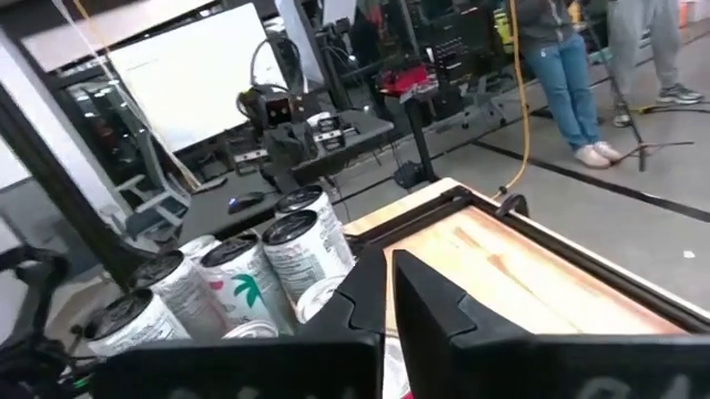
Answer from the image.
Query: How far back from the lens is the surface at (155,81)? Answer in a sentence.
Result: The distance between the lens and the surface at (155,81) is 2.97 m.
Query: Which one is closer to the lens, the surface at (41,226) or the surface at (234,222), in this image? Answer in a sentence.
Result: For the surface at (41,226) versus the surface at (234,222), closer to the camera is the surface at (234,222).
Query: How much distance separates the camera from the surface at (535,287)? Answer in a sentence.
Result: From the viewpoint of this photo, the surface at (535,287) is 0.58 m away.
